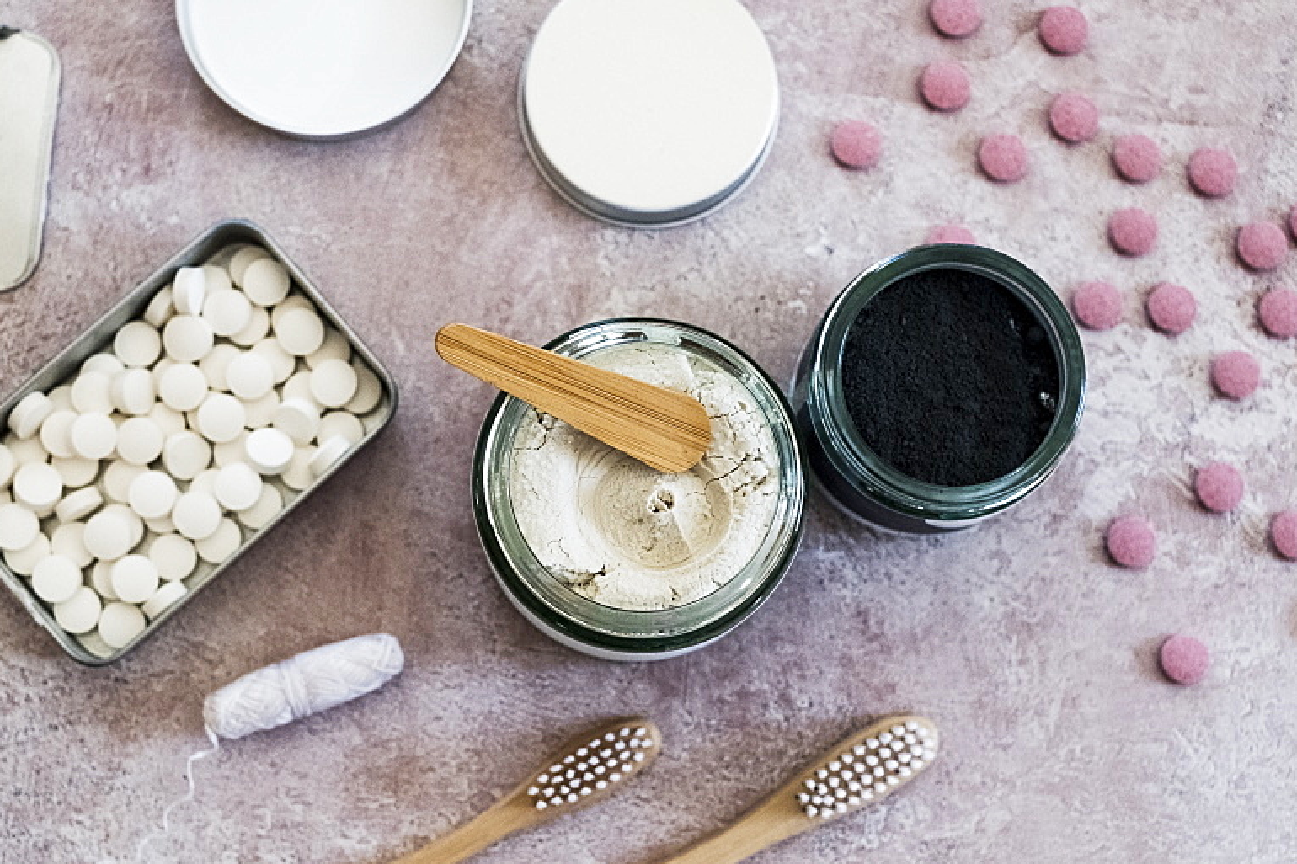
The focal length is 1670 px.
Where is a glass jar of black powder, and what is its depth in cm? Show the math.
Location: (939, 388)
Endpoints: (824, 489), (1050, 290)
Size in the image = √((1050 - 824)² + (489 - 290)²) = 301 px
True size ≈ 5.7 cm
Depth = focal length × true size / size in the image = 1670 × 5.7 / 301 = 31.6 cm
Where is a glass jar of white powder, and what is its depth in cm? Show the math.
Location: (637, 514)
Endpoints: (509, 598), (785, 400)
Size in the image = √((785 - 509)² + (598 - 400)²) = 340 px
True size ≈ 6.4 cm
Depth = focal length × true size / size in the image = 1670 × 6.4 / 340 = 31.4 cm
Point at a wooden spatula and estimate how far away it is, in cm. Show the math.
Location: (585, 396)
Endpoints: (437, 336), (706, 443)
Size in the image = √((706 - 437)² + (443 - 336)²) = 289 px
True size ≈ 5.3 cm
Depth = focal length × true size / size in the image = 1670 × 5.3 / 289 = 30.6 cm
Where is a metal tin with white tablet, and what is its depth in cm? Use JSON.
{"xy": [101, 344], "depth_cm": 34.3}
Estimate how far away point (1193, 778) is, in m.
0.357
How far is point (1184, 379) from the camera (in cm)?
35.8
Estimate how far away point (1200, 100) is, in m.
0.363
